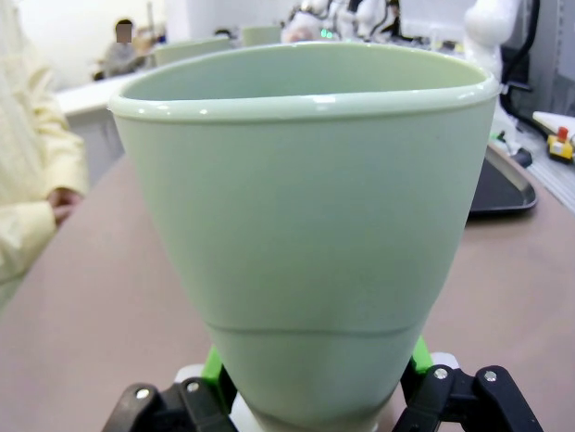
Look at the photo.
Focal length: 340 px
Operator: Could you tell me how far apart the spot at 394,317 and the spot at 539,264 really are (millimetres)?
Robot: approximately 253 millimetres
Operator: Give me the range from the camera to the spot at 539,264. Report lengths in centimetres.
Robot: approximately 23.7 centimetres
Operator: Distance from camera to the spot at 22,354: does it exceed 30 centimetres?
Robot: no
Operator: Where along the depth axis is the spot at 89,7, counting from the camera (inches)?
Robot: approximately 119.0 inches
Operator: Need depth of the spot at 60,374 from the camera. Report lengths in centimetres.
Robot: approximately 17.4 centimetres
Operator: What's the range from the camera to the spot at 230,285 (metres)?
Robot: approximately 0.073 metres
